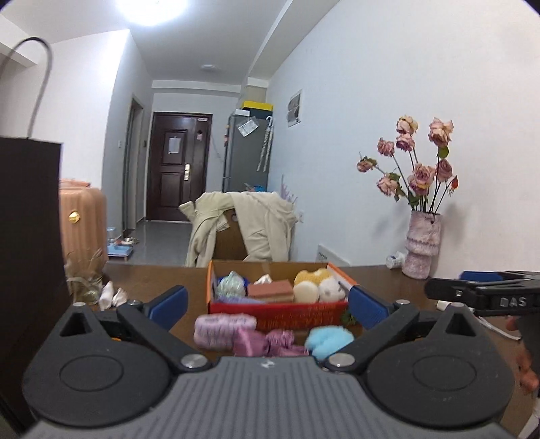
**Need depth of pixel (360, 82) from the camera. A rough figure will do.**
1.26m

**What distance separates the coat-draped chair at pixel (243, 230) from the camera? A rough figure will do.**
1.26m

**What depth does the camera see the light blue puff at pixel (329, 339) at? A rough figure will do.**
0.39m

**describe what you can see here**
a bright room with tall pale walls and a dark door at the back. in the middle there's a red and brown box-like piece with beige cloth draped behind it and soft pink, mauve and light blue bundles in front. a vase of pink flowers stands to the right, and two black gripper jaws reach in from the bottom.

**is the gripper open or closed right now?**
it's open, with a gap between the two black jaws.

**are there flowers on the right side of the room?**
yes, pink ones in a vase

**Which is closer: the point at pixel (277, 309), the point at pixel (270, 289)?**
the point at pixel (277, 309)

